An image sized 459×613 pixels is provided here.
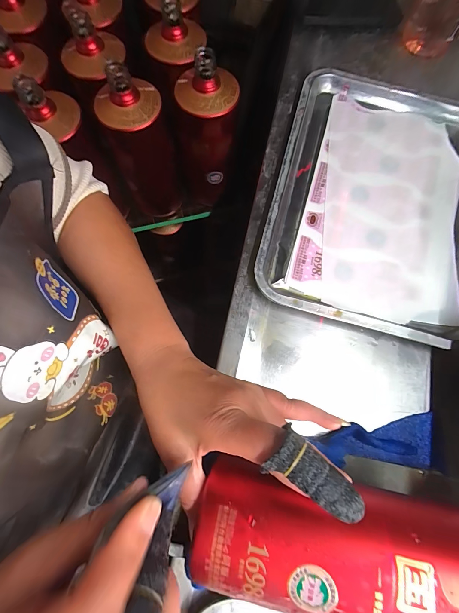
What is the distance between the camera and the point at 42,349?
0.181 meters

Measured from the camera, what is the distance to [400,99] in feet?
1.349

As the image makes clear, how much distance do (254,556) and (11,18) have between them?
0.671 m

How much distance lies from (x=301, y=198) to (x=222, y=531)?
13.84 inches

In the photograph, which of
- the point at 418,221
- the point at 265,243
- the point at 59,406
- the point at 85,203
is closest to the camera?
the point at 59,406

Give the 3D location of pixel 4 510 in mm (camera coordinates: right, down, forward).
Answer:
(-133, 122, 164)

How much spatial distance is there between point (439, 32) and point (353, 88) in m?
0.162

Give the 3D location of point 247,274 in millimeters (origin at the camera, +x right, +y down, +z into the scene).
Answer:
(21, -35, 327)

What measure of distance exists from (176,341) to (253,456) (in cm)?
11.1

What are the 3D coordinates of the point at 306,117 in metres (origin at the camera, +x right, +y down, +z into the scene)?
(0.104, -0.251, 0.391)

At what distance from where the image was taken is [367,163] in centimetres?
39.0

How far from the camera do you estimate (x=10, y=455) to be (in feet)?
0.592

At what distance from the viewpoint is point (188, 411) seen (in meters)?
0.180

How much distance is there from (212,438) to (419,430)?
250mm

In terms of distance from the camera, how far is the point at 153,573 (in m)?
0.121

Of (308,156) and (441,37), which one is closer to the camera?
(308,156)

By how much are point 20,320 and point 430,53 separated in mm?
637

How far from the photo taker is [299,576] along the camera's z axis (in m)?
0.151

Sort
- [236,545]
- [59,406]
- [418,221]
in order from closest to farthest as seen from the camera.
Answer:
[236,545]
[59,406]
[418,221]

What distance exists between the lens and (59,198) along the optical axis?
0.253m

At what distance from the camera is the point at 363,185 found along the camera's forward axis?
1.244 feet

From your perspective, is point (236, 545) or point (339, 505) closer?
point (339, 505)

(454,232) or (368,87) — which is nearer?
(454,232)
